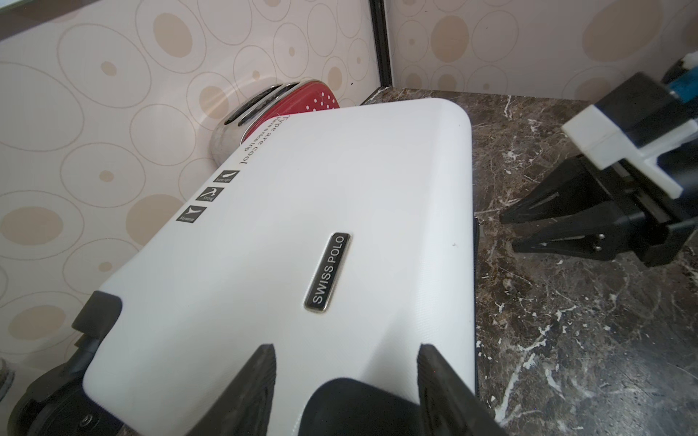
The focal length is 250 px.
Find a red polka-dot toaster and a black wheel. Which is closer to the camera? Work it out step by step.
Red polka-dot toaster: pixel (306, 96), depth ≈ 46.2 cm
Black wheel: pixel (71, 415), depth ≈ 16.6 cm
Depths: 16.6 < 46.2
Closer: black wheel
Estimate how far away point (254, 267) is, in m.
0.169
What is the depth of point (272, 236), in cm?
18.3
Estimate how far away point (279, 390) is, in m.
0.116
